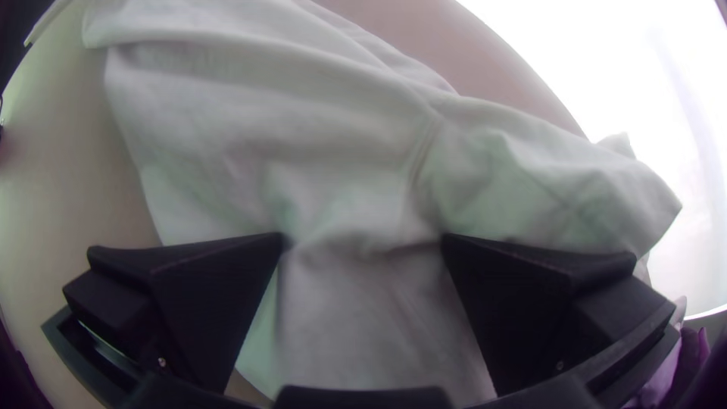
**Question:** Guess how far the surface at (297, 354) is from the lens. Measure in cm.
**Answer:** 9.3 cm, roughly.

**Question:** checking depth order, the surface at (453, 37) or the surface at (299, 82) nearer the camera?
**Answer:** It looks like the surface at (299, 82) is nearer.

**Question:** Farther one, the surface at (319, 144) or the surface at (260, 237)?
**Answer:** The surface at (319, 144), I'd say.

